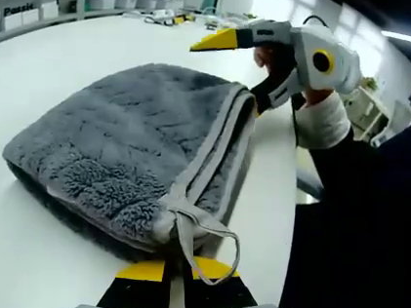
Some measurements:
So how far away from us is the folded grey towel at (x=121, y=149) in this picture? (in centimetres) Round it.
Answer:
13 centimeters
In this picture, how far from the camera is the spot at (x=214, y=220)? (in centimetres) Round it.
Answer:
12 centimeters
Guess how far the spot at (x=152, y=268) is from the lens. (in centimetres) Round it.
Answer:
9 centimeters
